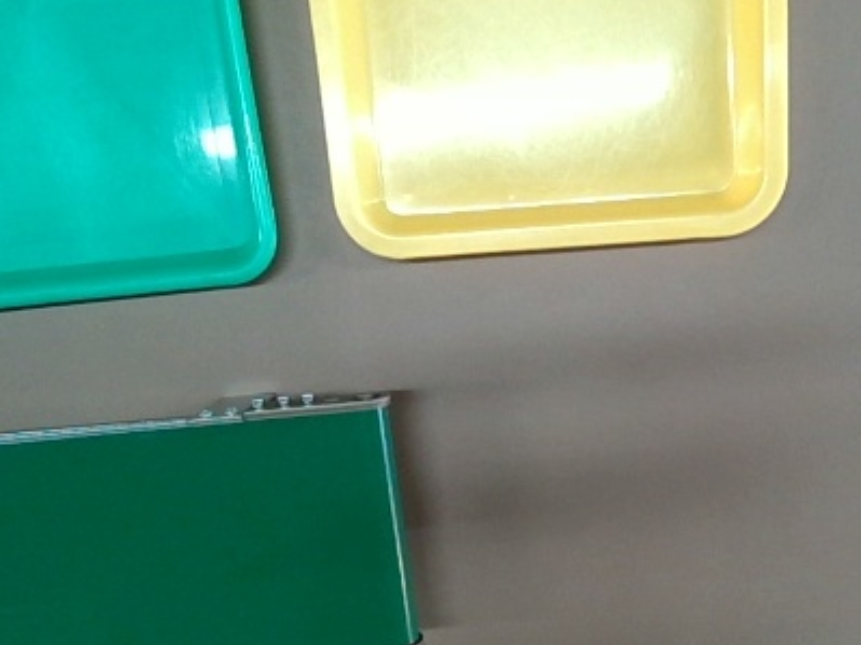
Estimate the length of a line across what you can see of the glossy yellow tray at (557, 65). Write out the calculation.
Physical size: about 26.5 cm
Edges: (320, 75), (786, 75)
Apparent size = 786 - 320 = 466 px
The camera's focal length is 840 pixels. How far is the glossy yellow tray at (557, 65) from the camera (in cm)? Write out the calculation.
Depth = focal length * physical size / apparent size = 840 * 26.5 / 466 = 47.8 cm
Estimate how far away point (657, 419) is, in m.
0.547
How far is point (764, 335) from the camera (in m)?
0.534
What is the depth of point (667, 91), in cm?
49.7
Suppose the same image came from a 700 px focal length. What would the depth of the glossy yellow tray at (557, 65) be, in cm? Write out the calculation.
Depth = focal length * physical size / apparent size = 700 * 26.5 / 466 = 39.8 cm
